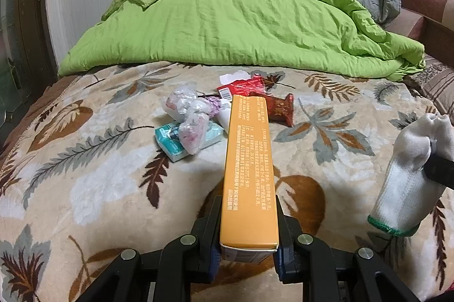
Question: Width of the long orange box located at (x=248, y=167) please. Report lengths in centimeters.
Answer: About 2.4 cm.

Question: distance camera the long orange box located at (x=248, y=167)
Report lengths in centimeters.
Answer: About 9.8 cm.

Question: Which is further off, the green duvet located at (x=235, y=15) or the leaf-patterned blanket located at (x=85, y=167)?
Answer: The green duvet.

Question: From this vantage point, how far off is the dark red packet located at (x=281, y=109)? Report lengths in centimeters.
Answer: About 28.4 cm.

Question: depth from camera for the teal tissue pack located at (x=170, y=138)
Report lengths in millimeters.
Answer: About 230 mm.

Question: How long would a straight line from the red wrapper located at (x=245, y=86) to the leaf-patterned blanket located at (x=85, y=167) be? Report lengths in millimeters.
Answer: About 290 mm.

